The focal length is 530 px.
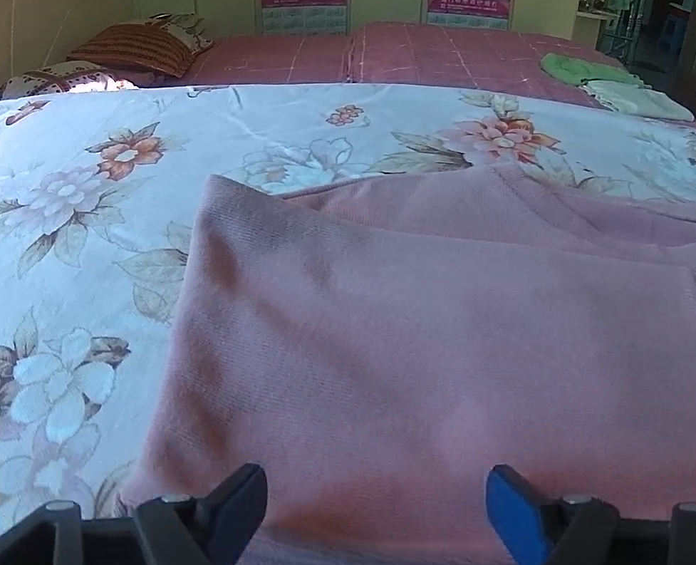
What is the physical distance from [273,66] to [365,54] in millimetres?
282

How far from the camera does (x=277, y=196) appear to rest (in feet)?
1.009

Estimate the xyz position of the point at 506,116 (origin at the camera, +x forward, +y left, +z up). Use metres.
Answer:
(0.423, -0.132, 0.144)

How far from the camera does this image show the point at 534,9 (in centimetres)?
221.3

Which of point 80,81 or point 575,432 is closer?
point 575,432

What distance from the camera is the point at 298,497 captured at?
167 millimetres

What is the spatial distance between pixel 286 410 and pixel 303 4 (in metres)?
2.429

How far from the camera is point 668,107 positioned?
1211 mm

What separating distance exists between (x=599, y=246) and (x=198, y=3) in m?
2.453

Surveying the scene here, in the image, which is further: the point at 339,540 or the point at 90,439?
the point at 90,439

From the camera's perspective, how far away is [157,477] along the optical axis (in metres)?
0.164

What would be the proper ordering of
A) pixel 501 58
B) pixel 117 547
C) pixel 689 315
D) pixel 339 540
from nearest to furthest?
pixel 117 547 → pixel 339 540 → pixel 689 315 → pixel 501 58

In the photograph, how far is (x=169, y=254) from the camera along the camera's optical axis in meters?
0.279

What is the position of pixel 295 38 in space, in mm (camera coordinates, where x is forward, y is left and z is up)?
(1827, 203, 911)

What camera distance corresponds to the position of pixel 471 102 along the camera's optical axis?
444 millimetres

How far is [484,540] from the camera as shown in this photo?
150 mm

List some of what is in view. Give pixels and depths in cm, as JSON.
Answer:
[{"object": "floral bedspread", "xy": [1, 266], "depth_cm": 27.4}]

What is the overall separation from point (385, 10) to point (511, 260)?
2.342m
